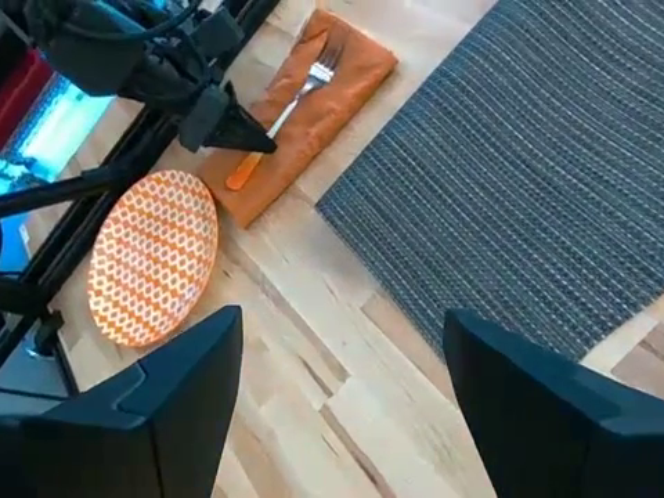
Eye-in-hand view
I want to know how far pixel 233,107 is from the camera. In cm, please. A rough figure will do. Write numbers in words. forty-one centimetres
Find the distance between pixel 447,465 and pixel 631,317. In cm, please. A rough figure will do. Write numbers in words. fifteen centimetres
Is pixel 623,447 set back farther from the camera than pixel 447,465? no
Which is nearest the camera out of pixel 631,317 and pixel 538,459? pixel 538,459
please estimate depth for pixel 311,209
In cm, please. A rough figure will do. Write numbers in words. forty-four centimetres
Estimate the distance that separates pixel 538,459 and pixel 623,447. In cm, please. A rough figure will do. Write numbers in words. two centimetres
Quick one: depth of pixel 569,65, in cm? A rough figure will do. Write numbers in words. thirty-five centimetres
